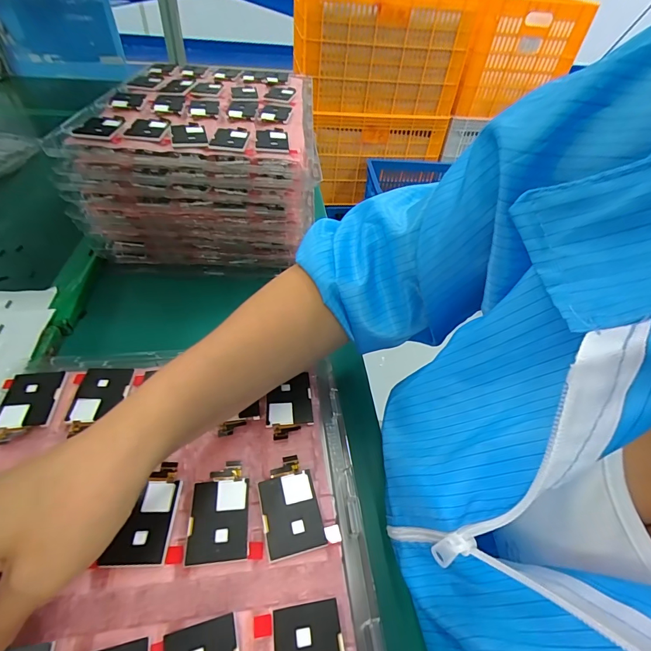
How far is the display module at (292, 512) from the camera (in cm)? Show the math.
Endpoints: (283, 464), (304, 552)
Physical size ~ 5.7 cm
Size in pixels = sqrt((304 - 283)**2 + (552 - 464)**2) = 90 px
Focal length ~ 370 px
Distance from the camera = focal length * physical size / size in pixels = 370 * 5.7 / 90 = 23.4 cm
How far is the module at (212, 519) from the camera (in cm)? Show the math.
Endpoints: (227, 462), (226, 562)
Physical size ~ 6.2 cm
Size in pixels = sqrt((227 - 226)**2 + (562 - 462)**2) = 100 px
Distance from the camera = focal length * physical size / size in pixels = 370 * 6.2 / 100 = 22.9 cm
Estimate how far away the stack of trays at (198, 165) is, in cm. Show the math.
Endpoints: (44, 151), (318, 153)
Physical size ~ 37.1 cm
Size in pixels = sqrt((318 - 44)**2 + (153 - 151)**2) = 274 px
Distance from the camera = focal length * physical size / size in pixels = 370 * 37.1 / 274 = 50.1 cm
